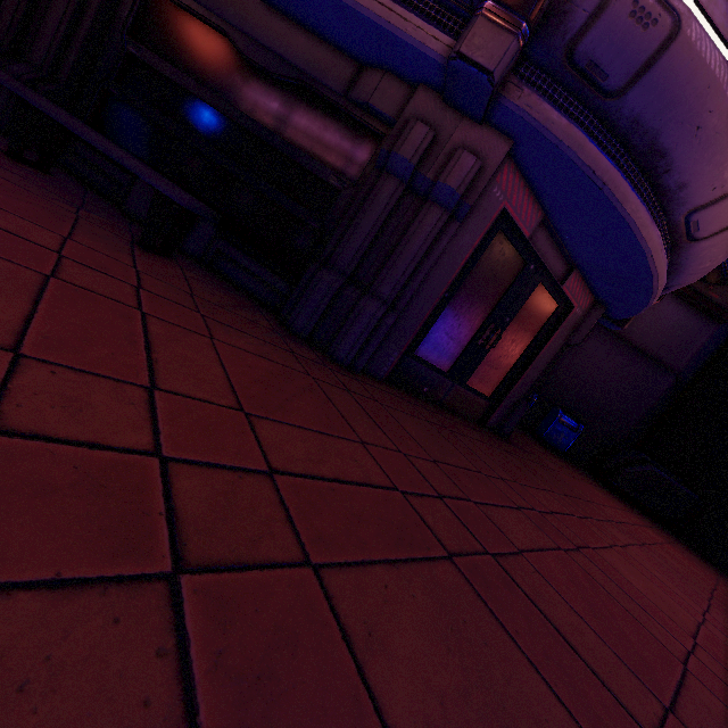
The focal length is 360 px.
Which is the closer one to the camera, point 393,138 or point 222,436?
point 222,436

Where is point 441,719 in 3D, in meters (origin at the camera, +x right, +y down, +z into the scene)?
(0.21, 0.97, 0.99)

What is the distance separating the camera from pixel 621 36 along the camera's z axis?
2.99 meters

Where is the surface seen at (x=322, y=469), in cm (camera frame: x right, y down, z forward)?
(-21, 52, 181)

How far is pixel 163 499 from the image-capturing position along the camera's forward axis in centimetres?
109

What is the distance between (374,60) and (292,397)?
389 cm

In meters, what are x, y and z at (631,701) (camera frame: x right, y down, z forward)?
(1.19, 1.50, 1.62)

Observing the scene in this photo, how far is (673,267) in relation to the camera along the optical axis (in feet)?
16.4

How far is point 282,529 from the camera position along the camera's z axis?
4.17 feet

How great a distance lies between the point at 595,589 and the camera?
2.60 meters

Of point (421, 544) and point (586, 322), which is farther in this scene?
point (586, 322)

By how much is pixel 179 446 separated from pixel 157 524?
0.38 meters

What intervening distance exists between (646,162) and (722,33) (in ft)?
3.16

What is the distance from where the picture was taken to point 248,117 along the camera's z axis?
14.7 feet

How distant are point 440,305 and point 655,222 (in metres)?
2.53

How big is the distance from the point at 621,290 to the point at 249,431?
19.4ft

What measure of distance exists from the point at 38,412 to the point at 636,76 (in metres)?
4.68

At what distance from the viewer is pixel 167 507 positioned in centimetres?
107

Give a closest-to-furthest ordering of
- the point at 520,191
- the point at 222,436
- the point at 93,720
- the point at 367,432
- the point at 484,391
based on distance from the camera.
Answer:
the point at 93,720 < the point at 222,436 < the point at 367,432 < the point at 520,191 < the point at 484,391

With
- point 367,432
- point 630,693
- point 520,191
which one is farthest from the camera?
point 520,191

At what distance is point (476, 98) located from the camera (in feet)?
11.2

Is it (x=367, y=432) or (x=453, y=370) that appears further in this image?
(x=453, y=370)

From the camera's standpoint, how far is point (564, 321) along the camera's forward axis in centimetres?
623
